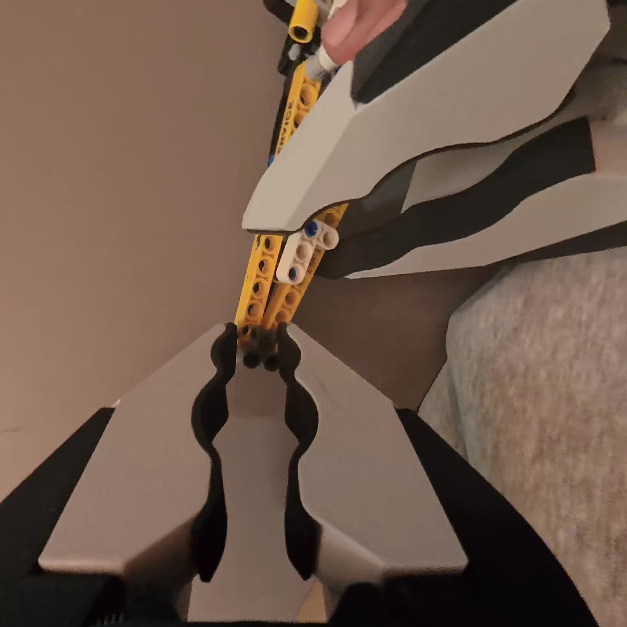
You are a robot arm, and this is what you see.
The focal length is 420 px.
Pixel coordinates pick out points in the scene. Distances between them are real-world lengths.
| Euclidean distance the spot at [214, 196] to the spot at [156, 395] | 10.5 centimetres |
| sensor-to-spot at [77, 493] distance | 6.6 centimetres |
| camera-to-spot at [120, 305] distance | 16.2 centimetres |
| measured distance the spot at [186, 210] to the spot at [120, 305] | 4.7 centimetres |
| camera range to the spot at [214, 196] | 17.6 centimetres |
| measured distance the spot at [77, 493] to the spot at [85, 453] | 1.0 centimetres |
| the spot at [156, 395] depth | 9.4 centimetres |
